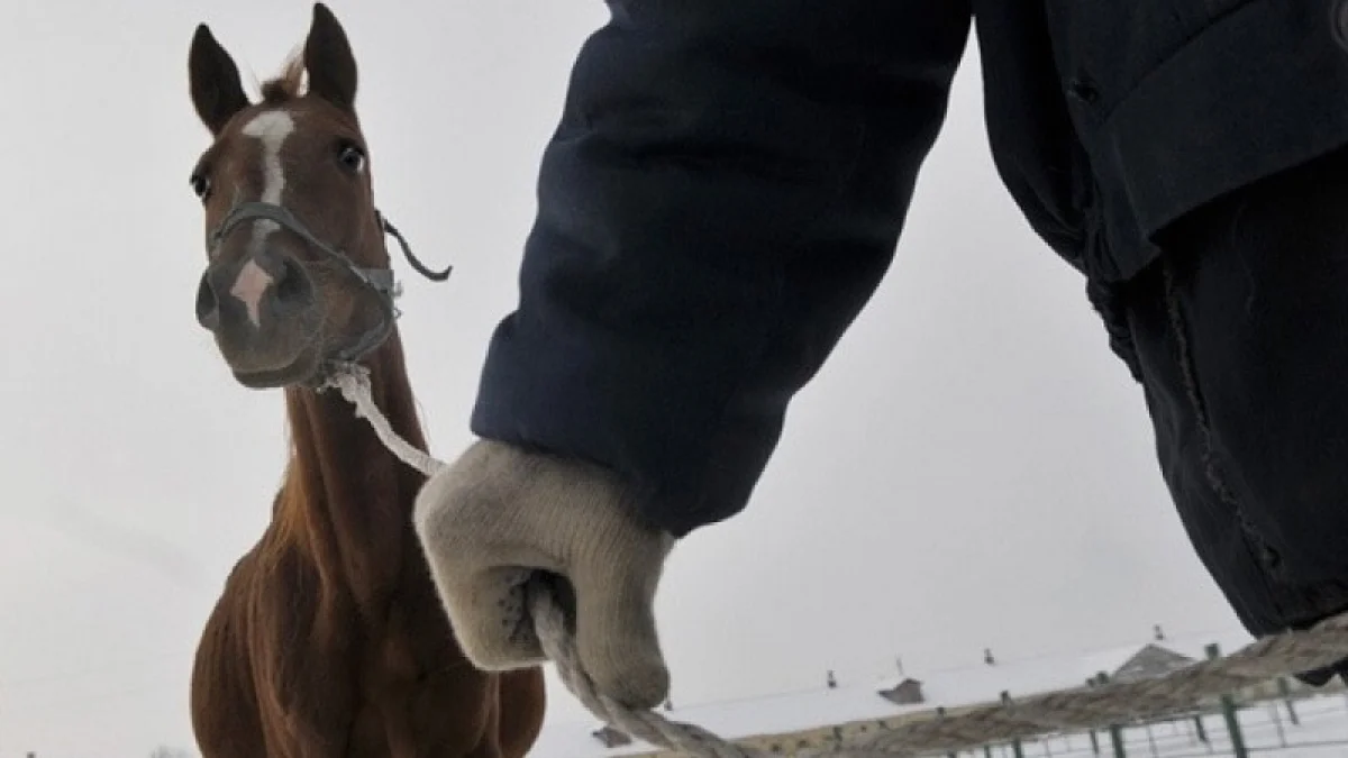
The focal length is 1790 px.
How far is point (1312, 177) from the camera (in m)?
0.72
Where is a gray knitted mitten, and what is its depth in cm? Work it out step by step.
Pixel: (557, 538)
Edge pixels: (438, 474), (667, 673)
Apparent size = √((667 - 438)² + (673 - 474)²) = 303 px
Physical size ≈ 13.0 cm
Distance from the camera = focal length × physical size / apparent size = 1790 × 13.0 / 303 = 76.8 cm
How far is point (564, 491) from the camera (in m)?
0.77
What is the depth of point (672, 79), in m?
0.78
